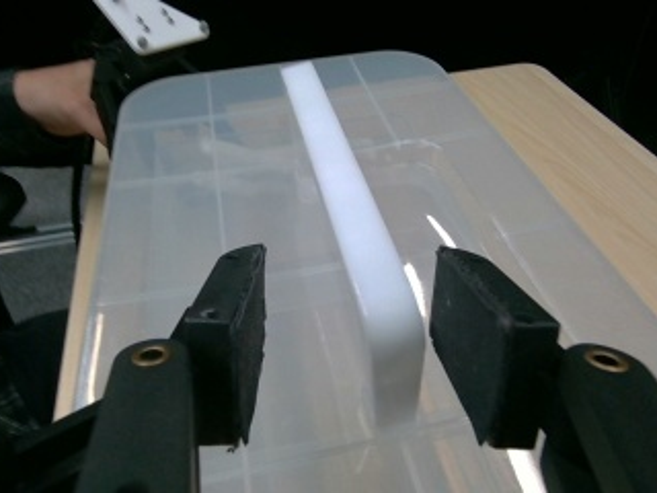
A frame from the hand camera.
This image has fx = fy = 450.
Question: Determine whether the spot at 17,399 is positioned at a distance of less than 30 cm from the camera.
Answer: No

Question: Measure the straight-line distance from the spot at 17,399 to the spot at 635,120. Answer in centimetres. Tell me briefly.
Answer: The distance from the spot at 17,399 to the spot at 635,120 is 165.3 cm.

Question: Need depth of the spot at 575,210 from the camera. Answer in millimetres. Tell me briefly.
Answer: The depth of the spot at 575,210 is 441 mm.

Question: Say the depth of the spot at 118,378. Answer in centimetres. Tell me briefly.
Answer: The spot at 118,378 lies at roughly 6.1 cm from the camera.

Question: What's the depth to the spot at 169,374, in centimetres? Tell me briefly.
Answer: In camera coordinates, the spot at 169,374 has a depth of 6.2 cm.

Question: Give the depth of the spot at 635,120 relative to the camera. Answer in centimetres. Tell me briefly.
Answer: The depth of the spot at 635,120 is 139.0 cm.

